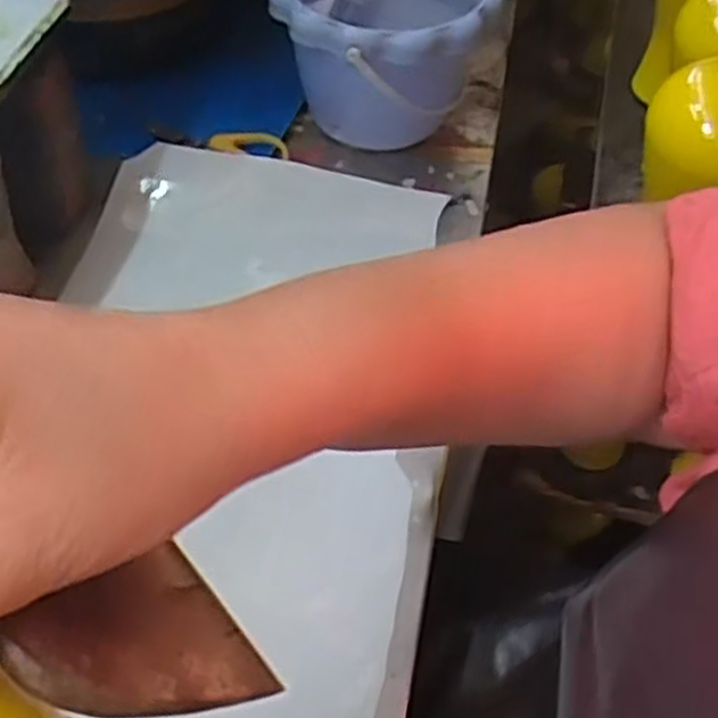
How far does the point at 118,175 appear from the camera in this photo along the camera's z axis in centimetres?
58.5

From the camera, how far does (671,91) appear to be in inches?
21.95

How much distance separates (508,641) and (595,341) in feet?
0.63

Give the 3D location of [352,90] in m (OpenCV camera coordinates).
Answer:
(-0.005, -0.183, 0.572)

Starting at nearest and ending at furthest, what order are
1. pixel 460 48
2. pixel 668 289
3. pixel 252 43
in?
1. pixel 668 289
2. pixel 460 48
3. pixel 252 43

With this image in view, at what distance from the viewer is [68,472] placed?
6.83 inches

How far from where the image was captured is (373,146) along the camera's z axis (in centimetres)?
63.5

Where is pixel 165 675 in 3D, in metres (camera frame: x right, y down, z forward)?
(-0.042, 0.069, 0.190)

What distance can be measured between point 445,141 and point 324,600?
36.6cm

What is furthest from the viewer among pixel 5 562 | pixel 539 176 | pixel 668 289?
pixel 539 176

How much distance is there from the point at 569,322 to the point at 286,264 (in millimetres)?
294

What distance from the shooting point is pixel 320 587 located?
0.43 m

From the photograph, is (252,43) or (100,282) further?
(252,43)

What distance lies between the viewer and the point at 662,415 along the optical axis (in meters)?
0.33

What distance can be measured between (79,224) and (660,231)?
39.6 centimetres

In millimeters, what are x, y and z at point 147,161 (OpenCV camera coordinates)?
(-149, -139, 593)

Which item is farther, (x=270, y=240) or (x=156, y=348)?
(x=270, y=240)

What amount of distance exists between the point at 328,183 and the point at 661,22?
0.40m

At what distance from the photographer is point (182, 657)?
19.6 cm

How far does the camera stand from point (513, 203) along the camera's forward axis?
1218 mm

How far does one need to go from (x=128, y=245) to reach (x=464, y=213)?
0.785 feet

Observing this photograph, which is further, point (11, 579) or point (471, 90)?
point (471, 90)

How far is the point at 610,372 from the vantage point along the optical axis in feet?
1.02
